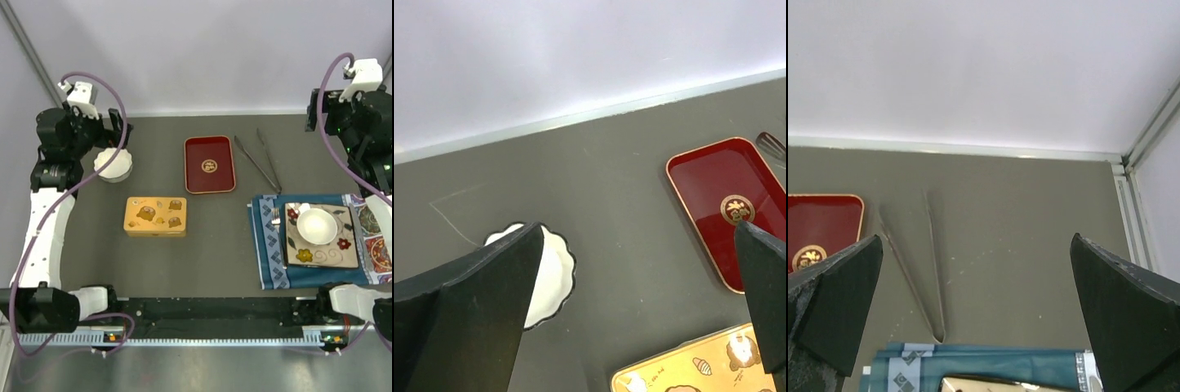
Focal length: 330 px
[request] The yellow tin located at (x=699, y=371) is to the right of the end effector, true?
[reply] Yes.
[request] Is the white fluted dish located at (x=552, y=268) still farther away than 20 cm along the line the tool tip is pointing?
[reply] No.
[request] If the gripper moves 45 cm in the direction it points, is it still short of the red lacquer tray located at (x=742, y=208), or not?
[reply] No.
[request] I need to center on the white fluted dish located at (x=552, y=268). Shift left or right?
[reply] Left.
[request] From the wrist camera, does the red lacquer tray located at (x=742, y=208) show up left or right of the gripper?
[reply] Right.
